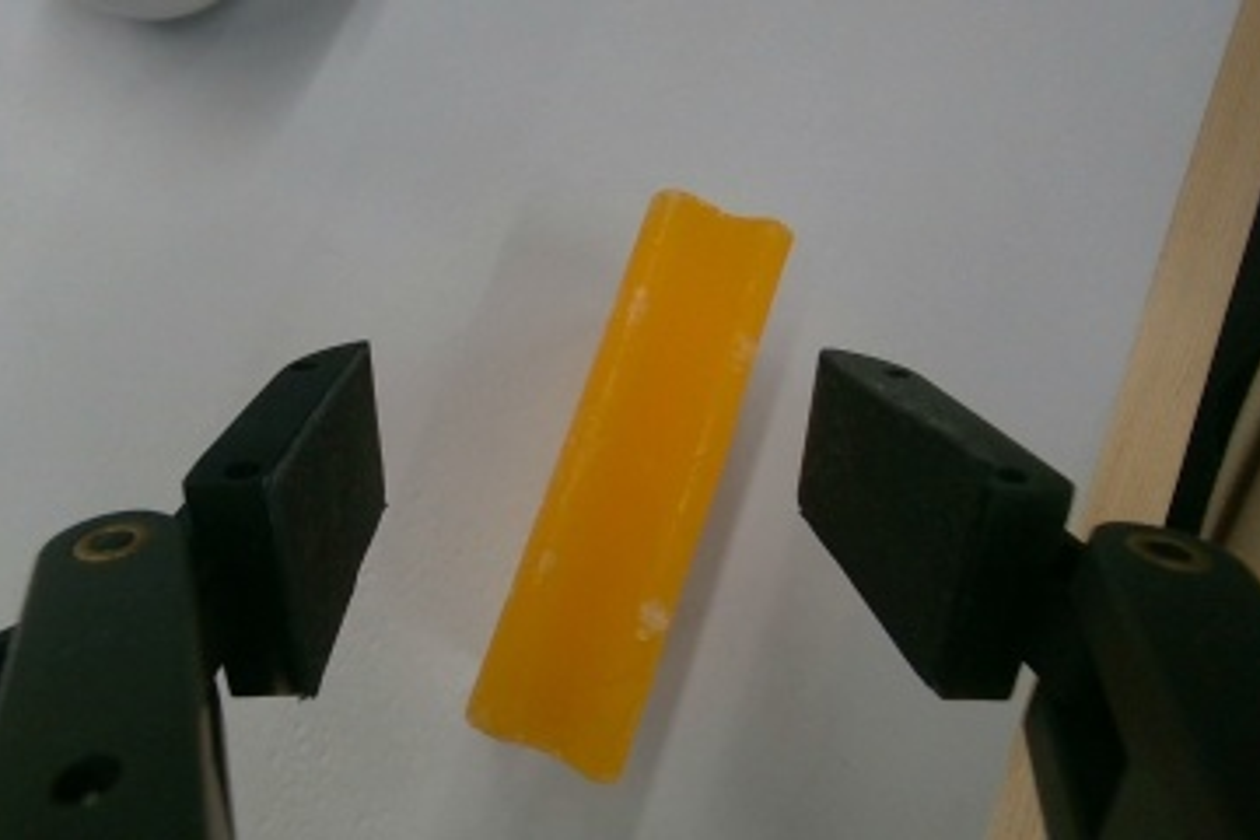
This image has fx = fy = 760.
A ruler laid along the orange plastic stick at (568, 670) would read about 10.1 centimetres.
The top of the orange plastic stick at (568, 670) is 6.3 centimetres above the tabletop.
